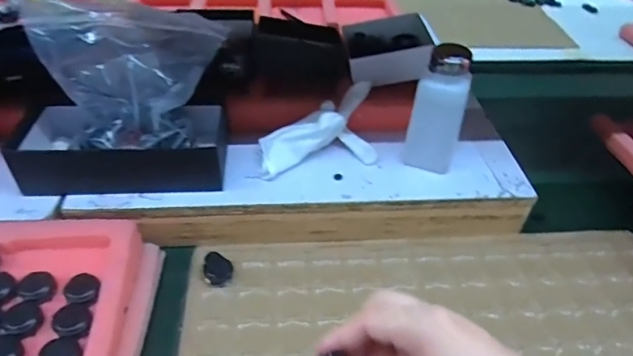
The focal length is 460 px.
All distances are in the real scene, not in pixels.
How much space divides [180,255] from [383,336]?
0.302 meters

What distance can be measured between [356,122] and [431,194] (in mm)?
132

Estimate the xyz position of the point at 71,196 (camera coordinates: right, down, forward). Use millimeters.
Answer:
(-251, 19, 474)

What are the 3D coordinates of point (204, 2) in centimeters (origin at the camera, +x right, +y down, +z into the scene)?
(-18.5, -29.0, 76.5)

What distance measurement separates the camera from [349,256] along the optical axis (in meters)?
0.494

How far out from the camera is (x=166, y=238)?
0.489m

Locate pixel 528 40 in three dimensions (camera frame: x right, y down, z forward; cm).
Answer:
(46.7, -30.1, 101.7)

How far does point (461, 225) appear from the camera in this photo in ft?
1.723

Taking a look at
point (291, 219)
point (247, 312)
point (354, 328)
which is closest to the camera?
point (354, 328)

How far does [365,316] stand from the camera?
0.270 m

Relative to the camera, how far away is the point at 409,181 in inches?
20.21

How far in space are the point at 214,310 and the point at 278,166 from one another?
160mm

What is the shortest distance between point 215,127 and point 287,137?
0.078m

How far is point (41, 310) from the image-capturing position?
39.3cm

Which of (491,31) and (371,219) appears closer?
(371,219)

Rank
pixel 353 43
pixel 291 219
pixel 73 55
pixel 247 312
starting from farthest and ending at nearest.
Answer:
pixel 353 43
pixel 291 219
pixel 247 312
pixel 73 55

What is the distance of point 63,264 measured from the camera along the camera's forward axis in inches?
16.64

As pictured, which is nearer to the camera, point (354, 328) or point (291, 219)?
point (354, 328)

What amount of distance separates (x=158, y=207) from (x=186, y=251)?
6.3cm

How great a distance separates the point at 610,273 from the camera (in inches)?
19.32

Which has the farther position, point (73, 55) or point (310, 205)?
point (310, 205)

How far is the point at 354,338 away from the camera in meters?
0.272

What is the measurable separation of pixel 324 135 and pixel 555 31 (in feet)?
2.471
